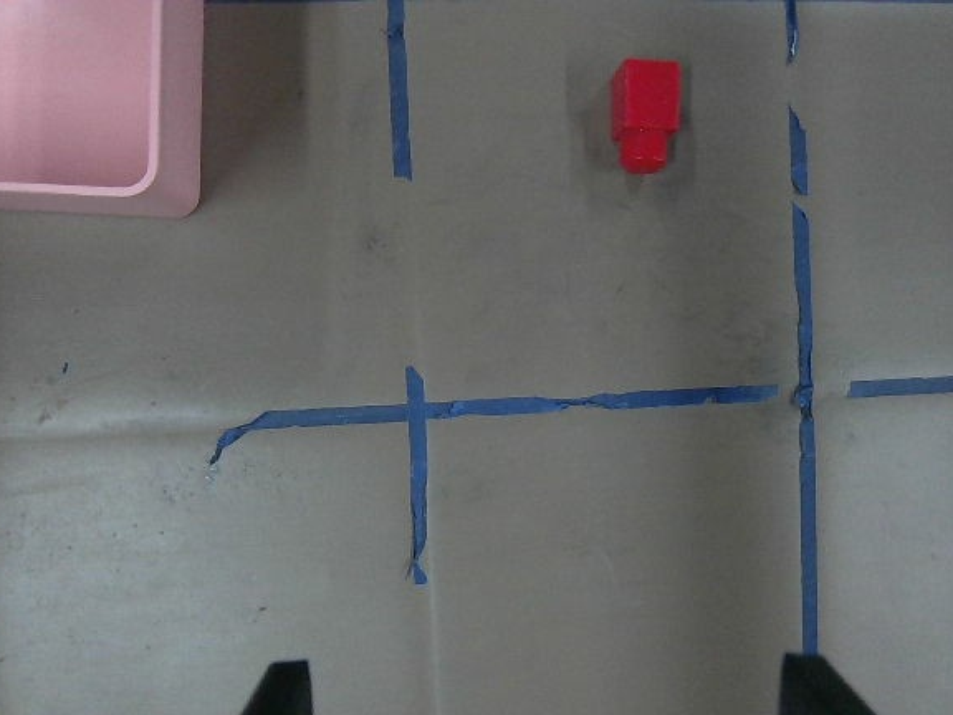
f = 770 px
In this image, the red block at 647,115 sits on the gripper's right.
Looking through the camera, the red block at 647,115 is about 17 inches away.
